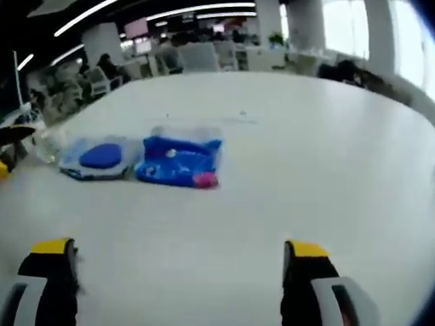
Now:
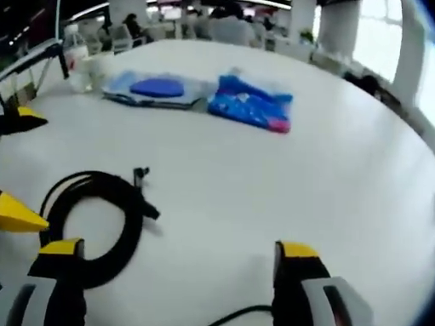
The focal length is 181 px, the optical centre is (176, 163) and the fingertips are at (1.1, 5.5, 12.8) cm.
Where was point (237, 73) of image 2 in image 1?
[159, 132]
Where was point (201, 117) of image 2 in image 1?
[132, 185]
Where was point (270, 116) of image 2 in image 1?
[195, 172]
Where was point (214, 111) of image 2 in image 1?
[142, 177]
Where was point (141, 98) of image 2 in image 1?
[85, 171]
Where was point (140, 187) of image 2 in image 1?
[74, 264]
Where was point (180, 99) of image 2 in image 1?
[113, 169]
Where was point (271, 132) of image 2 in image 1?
[198, 189]
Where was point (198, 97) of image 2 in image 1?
[127, 165]
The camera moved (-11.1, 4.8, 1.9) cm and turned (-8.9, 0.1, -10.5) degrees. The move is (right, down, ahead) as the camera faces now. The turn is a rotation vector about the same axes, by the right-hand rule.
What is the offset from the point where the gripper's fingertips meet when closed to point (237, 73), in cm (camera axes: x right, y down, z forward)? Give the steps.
Same point in image 1: (159, 132)
Lens distortion: too large to triangulate
Depth: about 25.6 cm
Right of the camera: about 9.7 cm
Down from the camera: about -14.5 cm
Offset = (right, down, depth) - fingertips = (9.7, -14.5, 25.6) - (1.1, 5.5, 12.8) = (8.6, -20.0, 12.8) cm
Is that point where the fingertips would close? no
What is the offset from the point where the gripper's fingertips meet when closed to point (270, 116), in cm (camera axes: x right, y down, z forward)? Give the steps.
Same point in image 1: (195, 172)
Lens distortion: too large to triangulate
Depth: about 24.0 cm
Right of the camera: about 14.0 cm
Down from the camera: about -7.1 cm
Offset = (right, down, depth) - fingertips = (14.0, -7.1, 24.0) - (1.1, 5.5, 12.8) = (12.9, -12.6, 11.2) cm
Is that point where the fingertips would close? no
